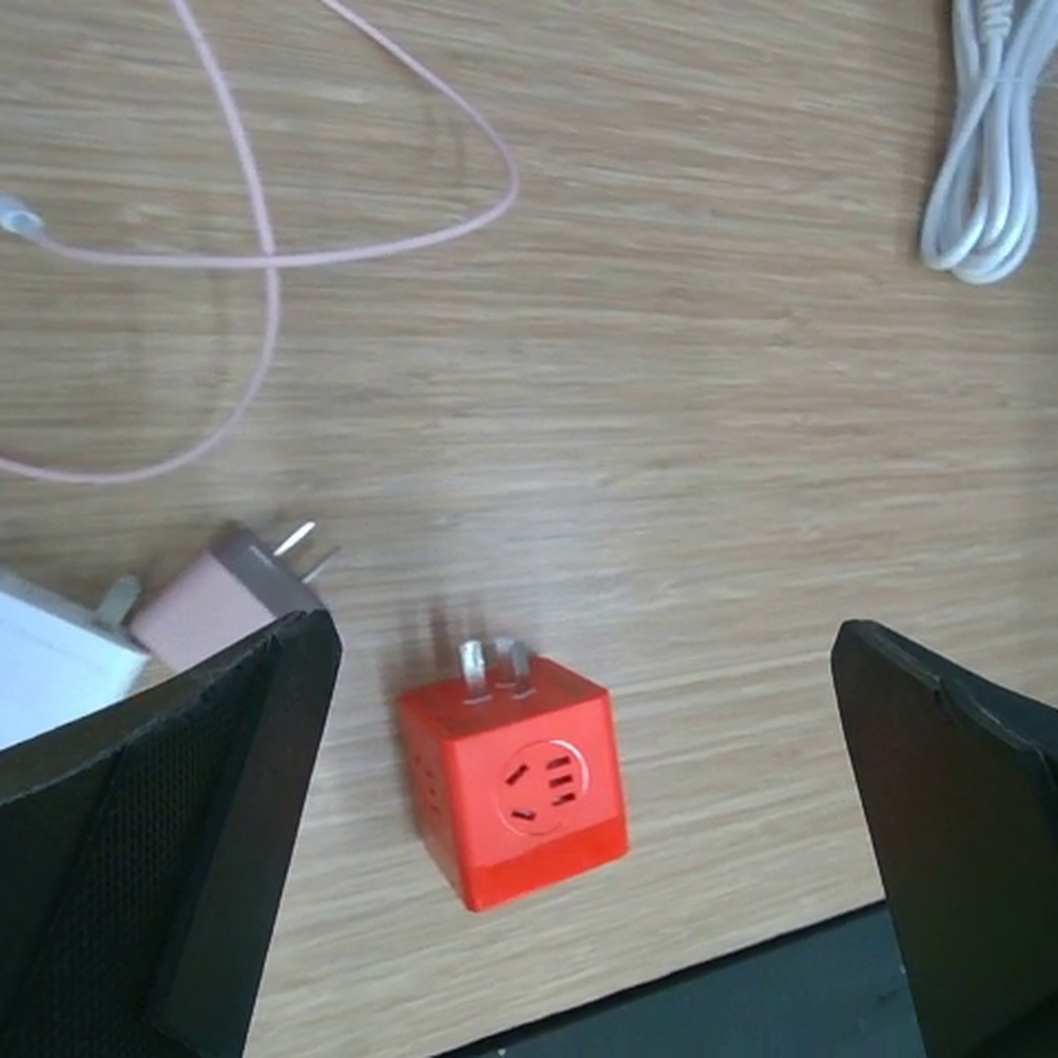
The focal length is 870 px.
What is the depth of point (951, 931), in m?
0.10
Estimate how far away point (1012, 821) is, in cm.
8.7
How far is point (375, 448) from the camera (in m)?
0.30
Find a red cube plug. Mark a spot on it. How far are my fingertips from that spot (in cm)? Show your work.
Where the fingertips would meet: pixel (582, 640), depth ~ 14.9 cm
Red cube plug: pixel (514, 750), depth ~ 26.9 cm
Ahead = object depth - fingertip depth = 26.9 - 14.9 = 12.0 cm
Right of the fingertips ~ -2.4 cm
Down from the fingertips ~ 4.9 cm
Straight-line distance = sqrt(ahead**2 + right**2 + down**2) = sqrt(12.0**2 + (-2.4)**2 + 4.9**2) = 13.2 cm
